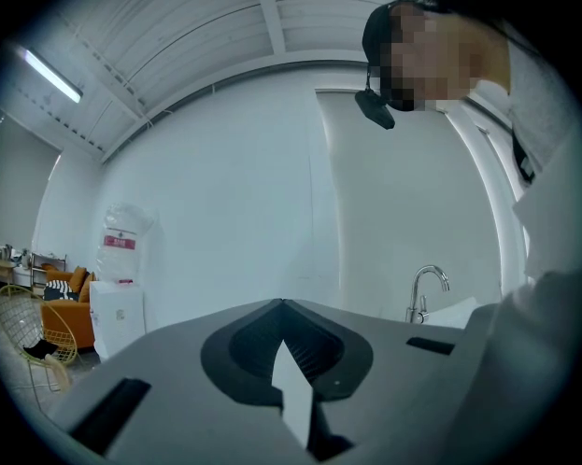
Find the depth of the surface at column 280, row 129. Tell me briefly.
I'd estimate 68.3 cm.
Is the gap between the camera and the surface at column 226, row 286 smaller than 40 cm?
no
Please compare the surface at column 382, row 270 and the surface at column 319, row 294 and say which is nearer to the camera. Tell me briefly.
the surface at column 319, row 294
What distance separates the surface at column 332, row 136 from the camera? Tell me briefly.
Looks like 81.4 cm.
